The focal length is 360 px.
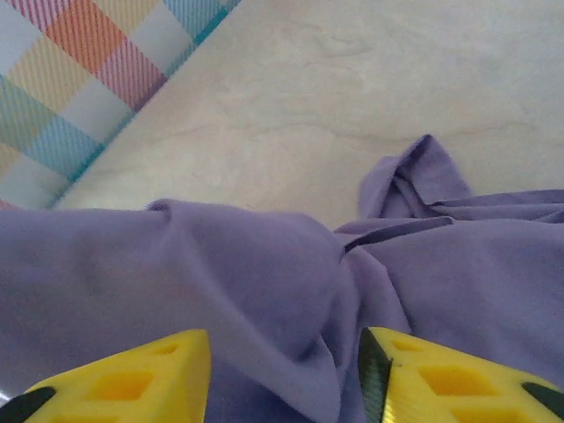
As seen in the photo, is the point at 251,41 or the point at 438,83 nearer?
the point at 438,83

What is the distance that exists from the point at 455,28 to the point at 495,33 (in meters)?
0.04

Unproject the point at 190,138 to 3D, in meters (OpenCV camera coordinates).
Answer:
(-0.131, -0.103, 0.515)

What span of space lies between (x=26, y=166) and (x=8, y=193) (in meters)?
0.06

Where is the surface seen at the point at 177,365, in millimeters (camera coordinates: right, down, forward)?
(-21, 30, 71)

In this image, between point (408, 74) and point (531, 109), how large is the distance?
12.5 centimetres

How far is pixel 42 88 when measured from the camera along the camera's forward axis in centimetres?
56.3

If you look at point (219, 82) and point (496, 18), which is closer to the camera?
point (496, 18)

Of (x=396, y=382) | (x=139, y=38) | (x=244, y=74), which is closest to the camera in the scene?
(x=396, y=382)

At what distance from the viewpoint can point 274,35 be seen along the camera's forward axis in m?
0.54

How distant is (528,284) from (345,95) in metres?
0.29

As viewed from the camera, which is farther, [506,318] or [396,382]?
[506,318]

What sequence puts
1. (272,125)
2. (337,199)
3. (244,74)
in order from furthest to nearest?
(244,74)
(272,125)
(337,199)

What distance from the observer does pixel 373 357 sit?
8.0 cm

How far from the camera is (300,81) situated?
0.46 metres

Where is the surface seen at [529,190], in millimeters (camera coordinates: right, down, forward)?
(176, -15, 258)

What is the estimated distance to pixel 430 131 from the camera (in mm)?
341

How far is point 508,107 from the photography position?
317 mm

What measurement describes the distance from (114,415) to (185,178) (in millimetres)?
440

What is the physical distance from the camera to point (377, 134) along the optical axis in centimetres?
36.9

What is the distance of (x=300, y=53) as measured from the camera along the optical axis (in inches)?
19.17

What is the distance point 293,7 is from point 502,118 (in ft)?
1.20

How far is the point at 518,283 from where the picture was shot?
0.611 feet
